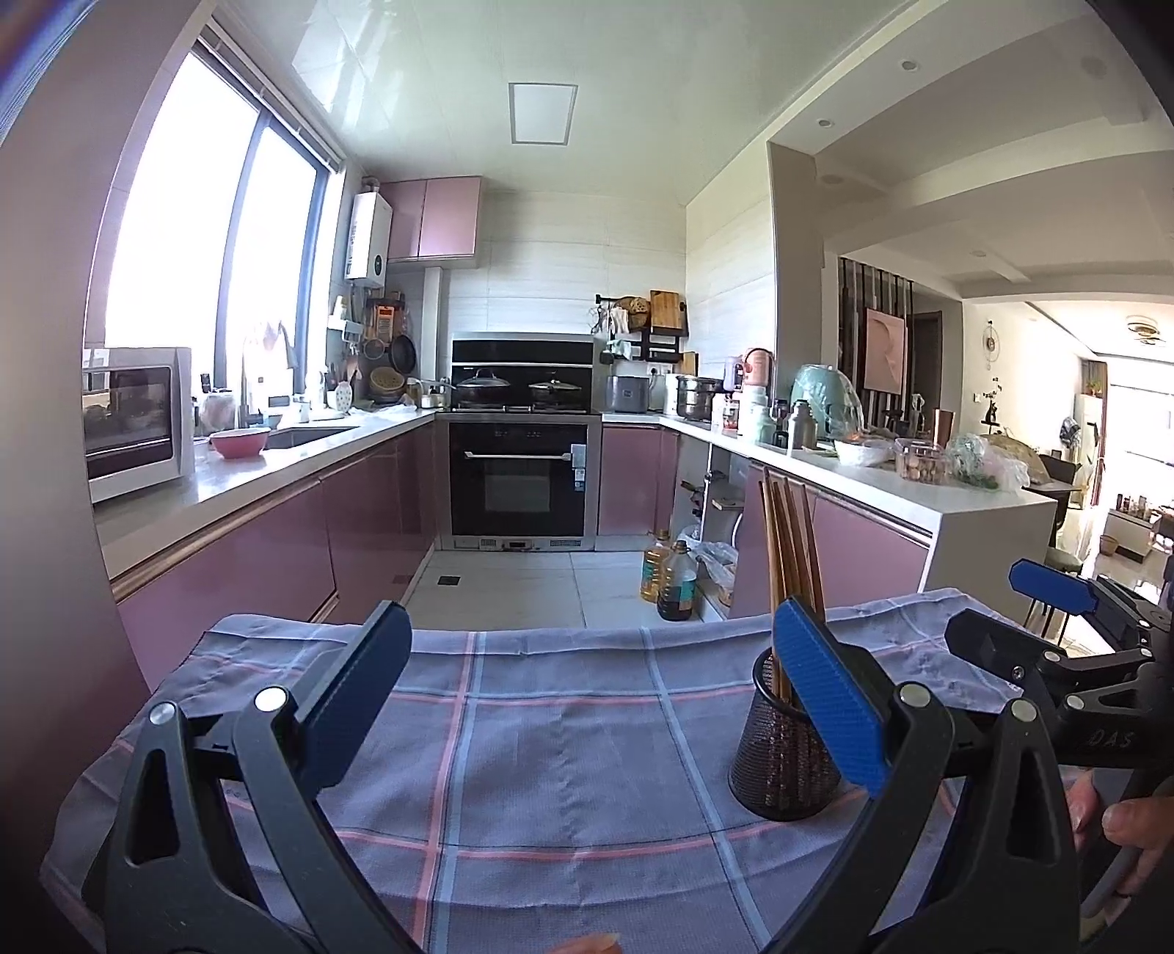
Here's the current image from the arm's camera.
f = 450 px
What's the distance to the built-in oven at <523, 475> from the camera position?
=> 2.41 m.
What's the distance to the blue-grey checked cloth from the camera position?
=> 0.24 m.
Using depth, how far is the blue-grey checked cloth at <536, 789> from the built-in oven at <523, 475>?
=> 2.20 m.
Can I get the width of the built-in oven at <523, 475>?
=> 0.82 m.
